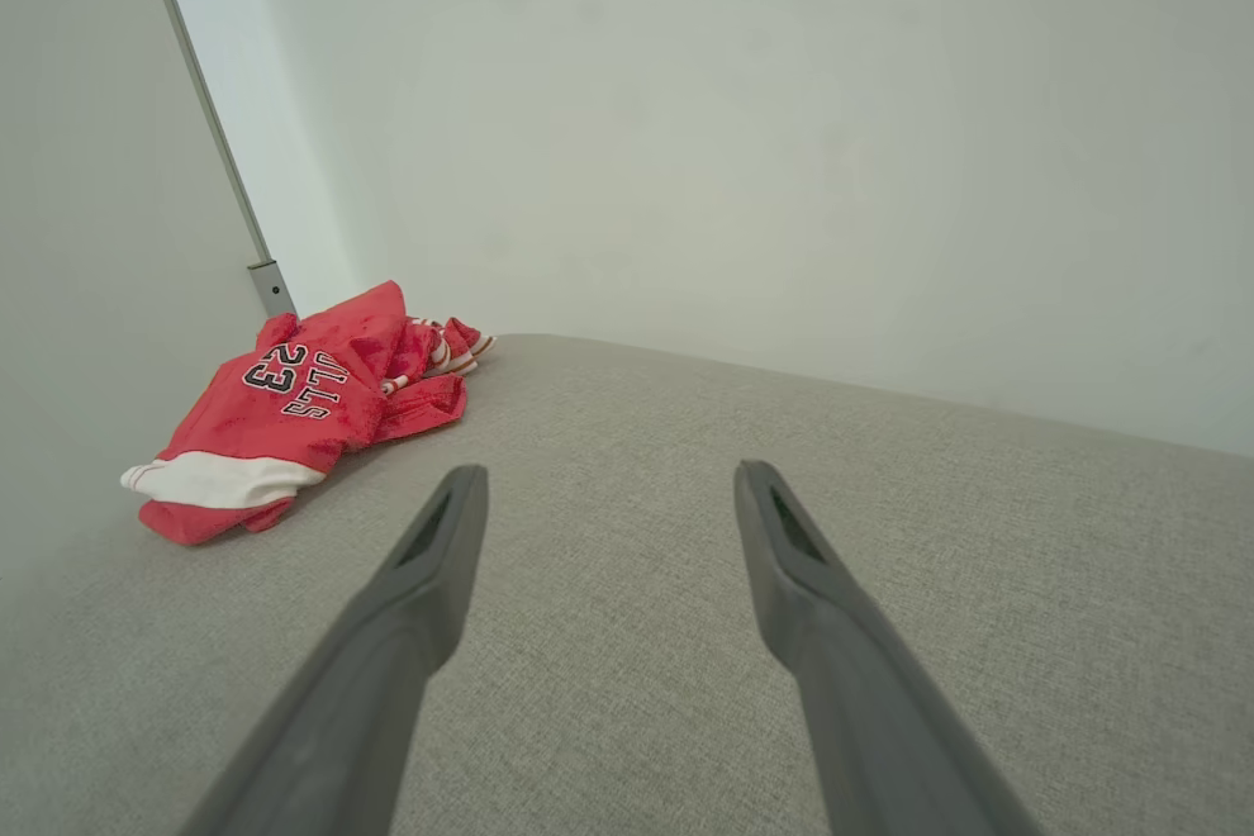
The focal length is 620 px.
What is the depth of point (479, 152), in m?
0.766
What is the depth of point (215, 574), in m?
0.323
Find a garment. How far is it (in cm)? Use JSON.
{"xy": [346, 383], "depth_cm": 39.2}
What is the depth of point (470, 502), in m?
0.102
